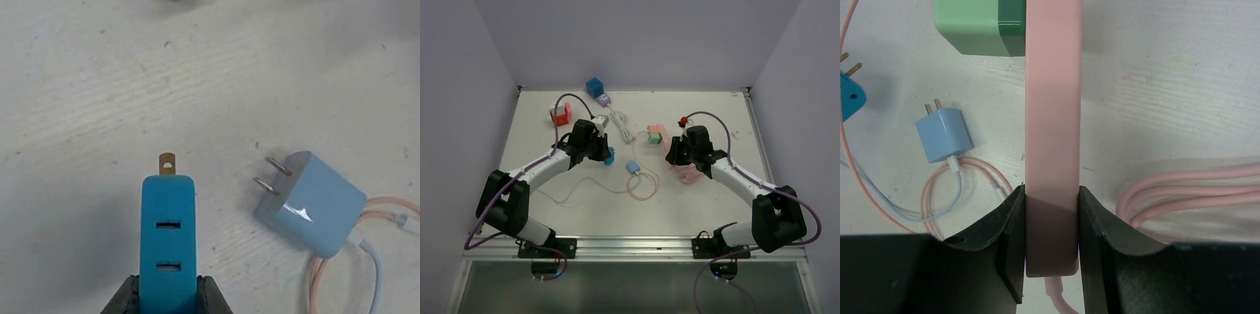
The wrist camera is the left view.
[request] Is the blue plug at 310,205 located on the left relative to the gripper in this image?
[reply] no
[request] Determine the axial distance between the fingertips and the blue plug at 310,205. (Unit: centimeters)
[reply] approximately 7.1 centimetres
